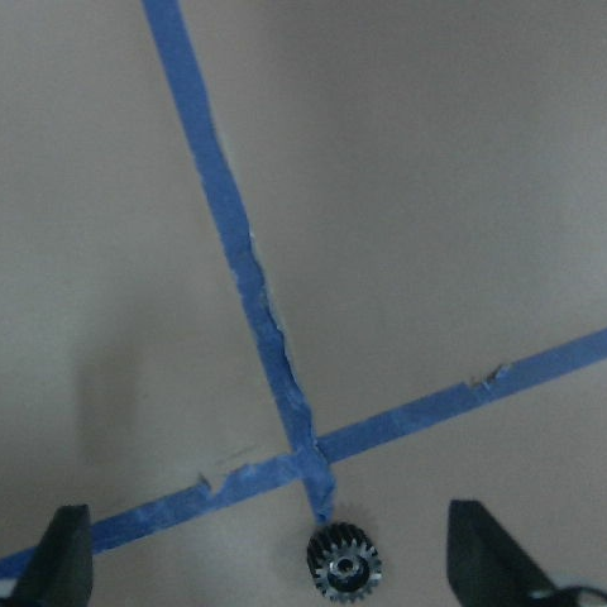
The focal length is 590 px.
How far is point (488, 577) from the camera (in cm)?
12.3
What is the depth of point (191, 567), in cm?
18.8
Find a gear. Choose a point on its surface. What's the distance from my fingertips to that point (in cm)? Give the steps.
Where the fingertips would meet: pixel (265, 516), depth ~ 16.0 cm
Gear: pixel (344, 562), depth ~ 18.4 cm
Forward = object depth - fingertip depth = 18.4 - 16.0 = 2.4 cm
Right of the fingertips ~ 2.7 cm
Down from the fingertips ~ 2.3 cm
Straight-line distance = sqrt(forward**2 + right**2 + down**2) = sqrt(2.4**2 + 2.7**2 + 2.3**2) = 4.3 cm
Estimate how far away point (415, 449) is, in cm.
18.9
